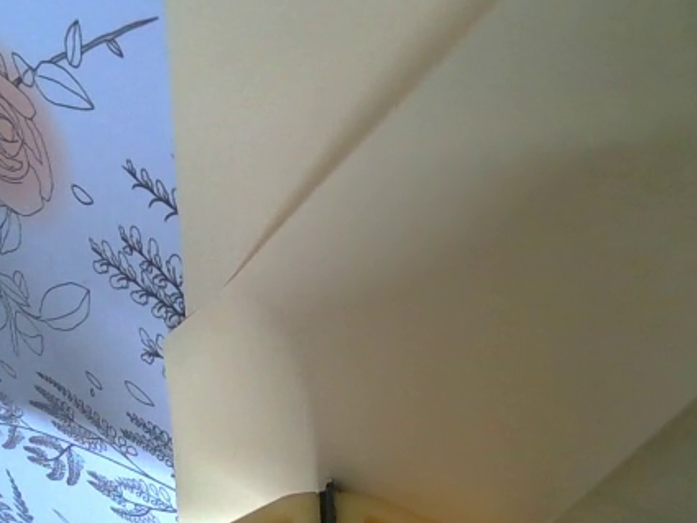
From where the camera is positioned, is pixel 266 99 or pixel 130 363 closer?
pixel 266 99

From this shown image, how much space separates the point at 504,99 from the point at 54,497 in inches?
6.04

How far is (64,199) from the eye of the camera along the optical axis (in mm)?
98

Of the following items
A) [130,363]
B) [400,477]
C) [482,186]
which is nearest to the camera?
[482,186]

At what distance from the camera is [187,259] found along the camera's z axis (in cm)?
8.7

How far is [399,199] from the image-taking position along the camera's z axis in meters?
0.07

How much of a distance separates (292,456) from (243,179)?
4.2 centimetres

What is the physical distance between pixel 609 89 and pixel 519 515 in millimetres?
48

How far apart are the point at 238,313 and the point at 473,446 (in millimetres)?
35

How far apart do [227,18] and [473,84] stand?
0.03 m

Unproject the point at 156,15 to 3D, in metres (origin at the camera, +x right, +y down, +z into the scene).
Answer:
(-0.022, -0.028, 0.072)

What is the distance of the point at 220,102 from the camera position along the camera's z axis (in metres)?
0.07

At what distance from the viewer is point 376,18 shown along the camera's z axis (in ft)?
0.19

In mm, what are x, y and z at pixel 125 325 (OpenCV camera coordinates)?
(-37, 11, 103)

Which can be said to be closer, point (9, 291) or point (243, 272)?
point (243, 272)

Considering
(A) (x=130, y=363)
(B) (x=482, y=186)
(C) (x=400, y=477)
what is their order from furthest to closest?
(A) (x=130, y=363) > (C) (x=400, y=477) > (B) (x=482, y=186)

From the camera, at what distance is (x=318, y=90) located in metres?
0.07

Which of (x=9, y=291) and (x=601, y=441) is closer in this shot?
(x=601, y=441)

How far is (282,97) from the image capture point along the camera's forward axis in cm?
6.8

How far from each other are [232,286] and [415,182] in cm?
3.2

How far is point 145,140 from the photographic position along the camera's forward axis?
0.08 meters

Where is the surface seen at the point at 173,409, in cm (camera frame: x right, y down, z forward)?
(-3.0, 2.5, 10.6)

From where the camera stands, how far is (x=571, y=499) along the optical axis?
6.9 cm
